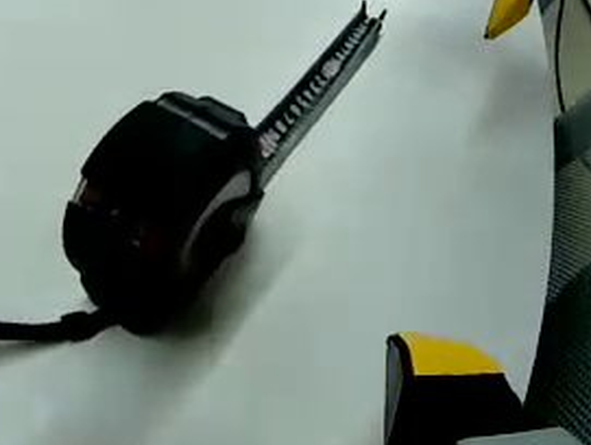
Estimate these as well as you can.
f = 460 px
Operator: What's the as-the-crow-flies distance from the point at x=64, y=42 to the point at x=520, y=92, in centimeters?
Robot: 40.5 cm.
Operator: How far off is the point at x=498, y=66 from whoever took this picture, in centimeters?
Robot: 41.6 cm.
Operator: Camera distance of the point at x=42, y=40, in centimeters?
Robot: 29.1 cm.
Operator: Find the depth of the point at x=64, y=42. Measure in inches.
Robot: 11.6 in.
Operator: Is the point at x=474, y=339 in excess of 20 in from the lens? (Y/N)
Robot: N.
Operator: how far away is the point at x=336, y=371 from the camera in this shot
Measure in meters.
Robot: 0.199 m.
